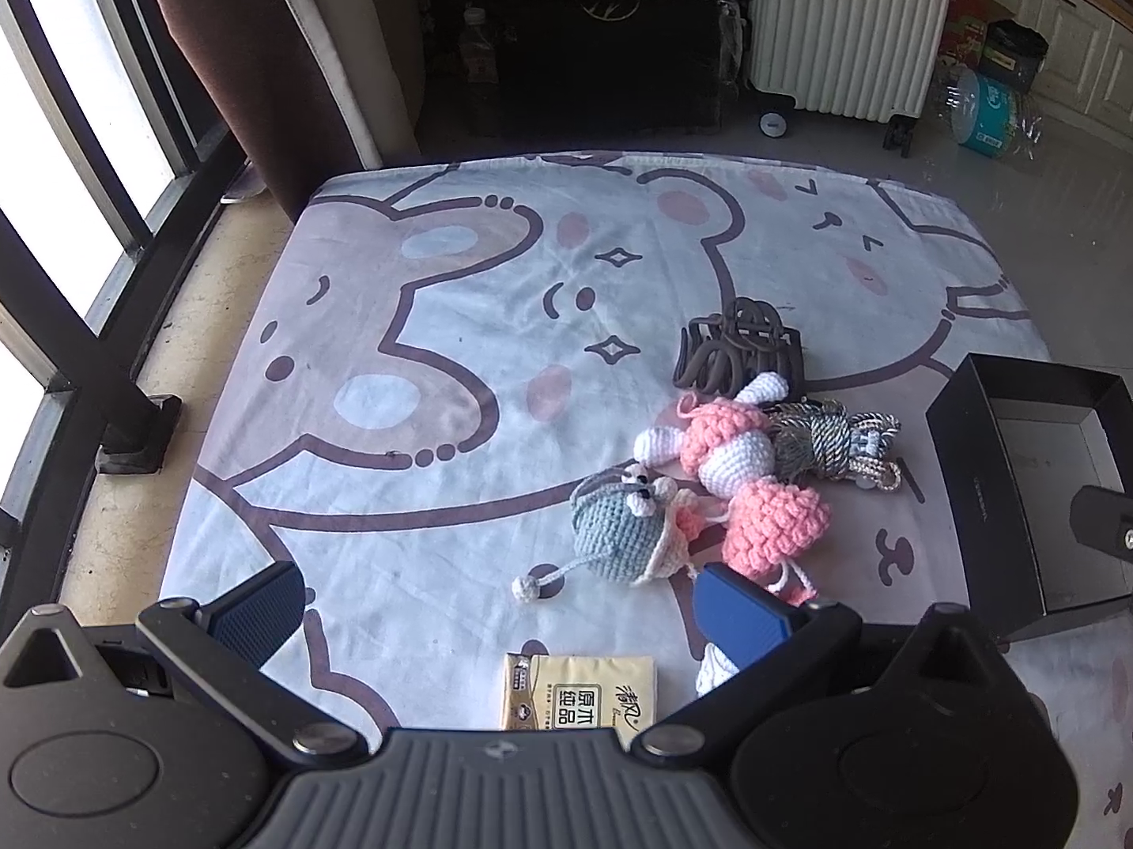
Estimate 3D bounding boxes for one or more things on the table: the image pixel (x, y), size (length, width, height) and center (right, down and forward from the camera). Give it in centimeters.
- gray crochet toy: [636, 528], [10.4, 5.5, 5.3], [2.3, 6.0, 30.6] cm

